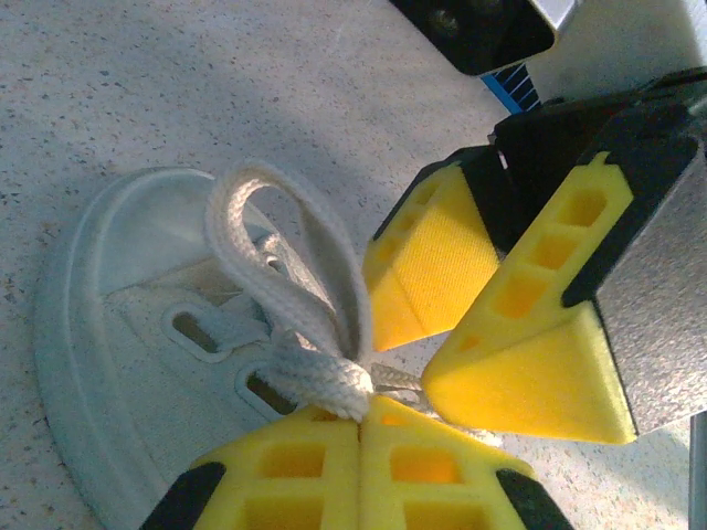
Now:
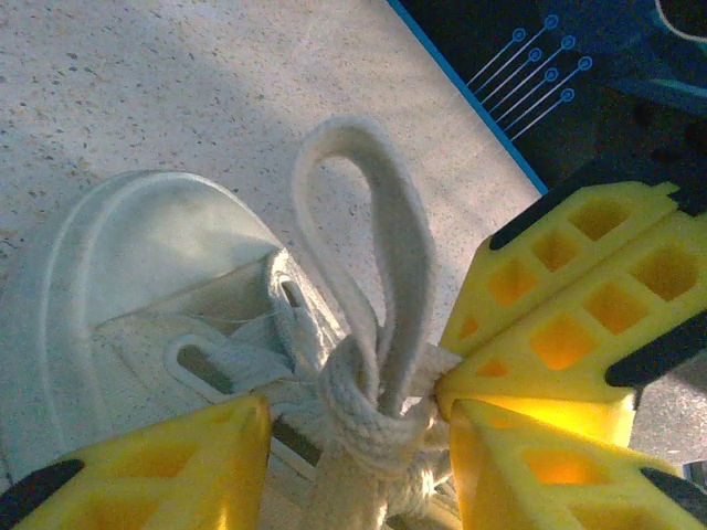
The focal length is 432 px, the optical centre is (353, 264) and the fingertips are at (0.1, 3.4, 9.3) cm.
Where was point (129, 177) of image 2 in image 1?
[139, 173]
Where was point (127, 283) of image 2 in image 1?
[133, 261]
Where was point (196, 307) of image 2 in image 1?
[191, 281]
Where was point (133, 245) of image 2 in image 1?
[139, 230]
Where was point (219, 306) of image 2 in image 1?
[213, 280]
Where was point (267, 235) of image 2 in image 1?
[262, 222]
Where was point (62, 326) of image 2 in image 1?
[80, 295]
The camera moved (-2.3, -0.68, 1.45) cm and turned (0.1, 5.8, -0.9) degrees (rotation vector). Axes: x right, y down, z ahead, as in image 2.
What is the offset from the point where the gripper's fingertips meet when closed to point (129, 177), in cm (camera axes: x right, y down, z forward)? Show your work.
In image 1: (139, 173)
Lens distortion: small
Without the rotation = (139, 173) rotated by (-0.1, -5.8, 0.9) degrees = (83, 165)
Shift in x = 83 - 129 = -46 px
Pixels from centre = 83 - 353 = -270 px
Depth = (focal length × move right - pixels from centre × move ahead) / shift = (432 × (-2.3) - (-270) × 1.45) / (-46) = (-993.6 - (-391.5)) / (-46) = -602.1 / (-46) = 13.1 cm
Right of the camera = (x - centre x) × depth / focal length = (129 - 353) × 13.1 / 432 = -6.8 cm
Down from the camera = (y - centre y) × depth / focal length = (177 - 264) × 13.1 / 432 = -2.6 cm
From the fingertips = (right, down, depth) - fingertips = (-6.8, -2.6, 13.1) - (0.1, 3.4, 9.3) = (-6.9, -6.0, 3.8) cm
Between the fingers? no
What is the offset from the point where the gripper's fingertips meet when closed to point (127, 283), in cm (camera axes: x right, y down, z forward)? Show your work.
In image 1: (133, 261)
Lens distortion: small
Without the rotation = (133, 261) rotated by (-0.1, -5.8, 0.9) degrees = (75, 258)
Shift in x = 75 - 127 = -52 px
Pixels from centre = 75 - 353 = -278 px
Depth = (focal length × move right - pixels from centre × move ahead) / shift = (432 × (-2.3) - (-278) × 1.45) / (-52) = (-993.6 - (-403.1)) / (-52) = -590.5 / (-52) = 11.4 cm
Right of the camera = (x - centre x) × depth / focal length = (127 - 353) × 11.4 / 432 = -6.0 cm
Down from the camera = (y - centre y) × depth / focal length = (283 - 264) × 11.4 / 432 = 0.5 cm
From the fingertips = (right, down, depth) - fingertips = (-6.0, 0.5, 11.4) - (0.1, 3.4, 9.3) = (-6.1, -2.9, 2.1) cm
Between the fingers? no
